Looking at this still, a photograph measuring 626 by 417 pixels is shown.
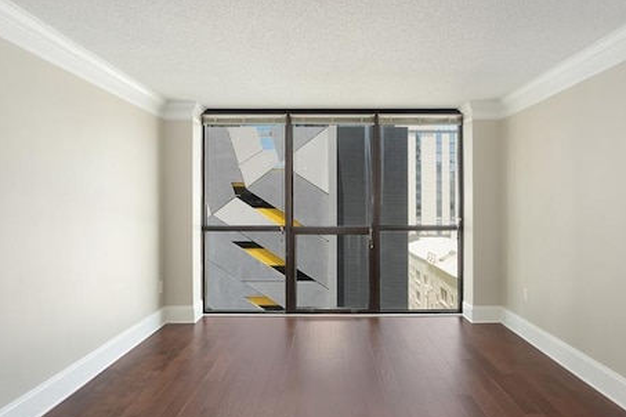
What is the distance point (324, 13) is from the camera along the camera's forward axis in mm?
2688

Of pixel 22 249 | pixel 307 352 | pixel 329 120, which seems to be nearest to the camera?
pixel 22 249

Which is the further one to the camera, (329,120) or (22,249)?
(329,120)

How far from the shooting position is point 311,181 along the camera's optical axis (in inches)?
224

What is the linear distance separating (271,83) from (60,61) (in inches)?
67.4

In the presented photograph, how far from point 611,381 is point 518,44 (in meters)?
2.44

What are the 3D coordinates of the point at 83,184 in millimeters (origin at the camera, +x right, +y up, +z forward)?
(-1744, 187, 3604)

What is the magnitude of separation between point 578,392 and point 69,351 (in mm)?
3663

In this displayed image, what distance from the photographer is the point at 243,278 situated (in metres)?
5.69

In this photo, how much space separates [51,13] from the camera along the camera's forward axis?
9.08 ft

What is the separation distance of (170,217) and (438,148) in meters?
3.27

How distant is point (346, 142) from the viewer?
18.6 ft

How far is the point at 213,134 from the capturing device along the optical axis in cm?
567

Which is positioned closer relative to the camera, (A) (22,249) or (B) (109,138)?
(A) (22,249)

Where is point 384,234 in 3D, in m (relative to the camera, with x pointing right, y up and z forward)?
(0.88, -0.31, 5.65)

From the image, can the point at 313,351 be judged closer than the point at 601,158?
No

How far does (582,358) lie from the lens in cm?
354

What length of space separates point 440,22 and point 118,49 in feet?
7.40

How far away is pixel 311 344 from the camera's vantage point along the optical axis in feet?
14.7

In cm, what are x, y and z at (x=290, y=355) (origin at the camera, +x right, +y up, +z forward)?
(-19, -130, 416)

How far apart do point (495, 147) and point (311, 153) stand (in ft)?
7.04

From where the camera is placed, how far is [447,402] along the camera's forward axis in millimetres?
3149

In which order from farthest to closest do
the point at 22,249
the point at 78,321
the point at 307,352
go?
the point at 307,352 > the point at 78,321 > the point at 22,249
